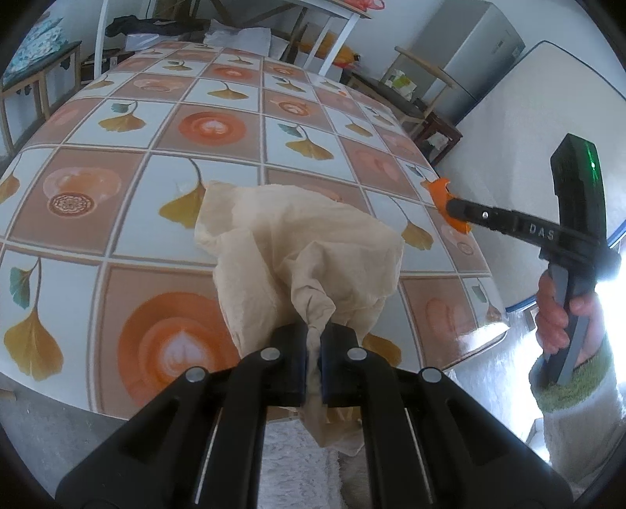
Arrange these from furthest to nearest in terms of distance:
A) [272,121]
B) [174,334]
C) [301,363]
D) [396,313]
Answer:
[272,121] → [396,313] → [174,334] → [301,363]

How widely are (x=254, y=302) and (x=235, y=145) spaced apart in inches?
5.99

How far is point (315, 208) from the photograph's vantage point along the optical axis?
0.123m

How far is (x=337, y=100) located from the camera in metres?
0.372

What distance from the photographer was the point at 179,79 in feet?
0.734

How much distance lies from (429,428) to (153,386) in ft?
0.349

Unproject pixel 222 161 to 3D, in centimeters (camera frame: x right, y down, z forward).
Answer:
(-7.2, -6.8, 16.8)

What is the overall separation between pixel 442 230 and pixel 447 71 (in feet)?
6.168

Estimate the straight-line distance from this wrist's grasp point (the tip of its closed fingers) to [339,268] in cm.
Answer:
3.4

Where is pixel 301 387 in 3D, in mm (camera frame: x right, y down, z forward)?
(-4, 41, 63)

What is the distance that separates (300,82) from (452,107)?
6.211 feet

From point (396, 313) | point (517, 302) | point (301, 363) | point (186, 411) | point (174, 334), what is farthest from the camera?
point (517, 302)

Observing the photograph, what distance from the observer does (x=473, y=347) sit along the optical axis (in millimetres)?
171

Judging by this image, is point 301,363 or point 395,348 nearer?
point 301,363

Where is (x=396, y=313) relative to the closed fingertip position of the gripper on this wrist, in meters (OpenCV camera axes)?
(0.056, 0.009, 0.024)

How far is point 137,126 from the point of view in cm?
15.1

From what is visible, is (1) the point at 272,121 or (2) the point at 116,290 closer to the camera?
(2) the point at 116,290

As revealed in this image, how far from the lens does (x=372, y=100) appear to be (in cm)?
48.1

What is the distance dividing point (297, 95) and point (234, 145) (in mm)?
200

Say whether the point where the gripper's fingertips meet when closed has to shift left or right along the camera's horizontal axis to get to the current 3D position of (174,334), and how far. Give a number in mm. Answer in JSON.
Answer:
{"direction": "left", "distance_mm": 65}

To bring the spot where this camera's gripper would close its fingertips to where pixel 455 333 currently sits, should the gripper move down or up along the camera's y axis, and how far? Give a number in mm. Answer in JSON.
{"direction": "down", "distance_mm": 36}

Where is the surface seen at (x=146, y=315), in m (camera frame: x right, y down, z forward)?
(-0.080, 0.032, 0.091)

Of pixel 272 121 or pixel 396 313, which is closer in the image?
pixel 396 313

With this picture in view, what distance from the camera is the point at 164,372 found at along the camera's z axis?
0.266 ft

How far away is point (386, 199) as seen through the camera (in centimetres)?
23.3

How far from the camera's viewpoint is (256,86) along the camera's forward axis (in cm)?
28.1

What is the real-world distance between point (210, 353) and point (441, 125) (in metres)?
1.625
